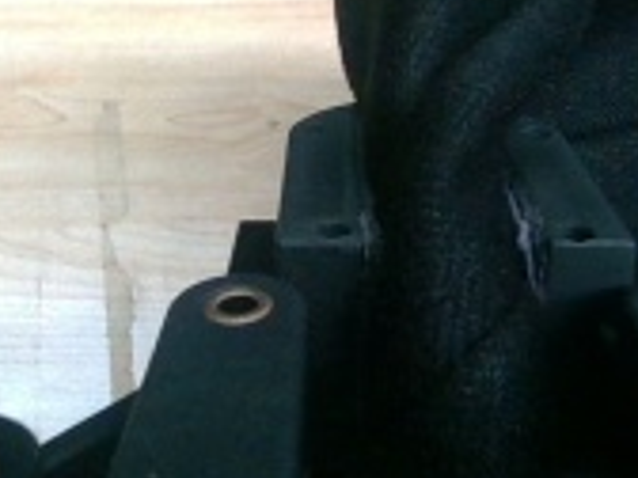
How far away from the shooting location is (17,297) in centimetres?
26.7

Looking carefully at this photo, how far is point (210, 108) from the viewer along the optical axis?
12.71 inches

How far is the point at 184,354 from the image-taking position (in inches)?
2.74

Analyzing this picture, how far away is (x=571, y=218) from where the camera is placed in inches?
3.22

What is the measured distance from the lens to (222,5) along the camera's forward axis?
0.354m

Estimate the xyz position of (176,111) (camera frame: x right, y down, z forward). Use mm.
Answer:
(-55, -50, 319)

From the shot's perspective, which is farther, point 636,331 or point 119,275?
point 119,275

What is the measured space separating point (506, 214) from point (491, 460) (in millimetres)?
26

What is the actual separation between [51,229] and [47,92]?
2.41 inches

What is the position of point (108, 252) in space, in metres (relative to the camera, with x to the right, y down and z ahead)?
(-0.071, 0.004, 0.281)

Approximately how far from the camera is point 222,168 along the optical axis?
30.8cm

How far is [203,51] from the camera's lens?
13.32 inches

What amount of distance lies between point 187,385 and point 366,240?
2.6cm

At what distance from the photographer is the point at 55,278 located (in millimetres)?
273

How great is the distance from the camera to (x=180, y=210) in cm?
29.6

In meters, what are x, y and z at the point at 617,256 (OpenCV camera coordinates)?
(0.028, 0.002, 0.078)
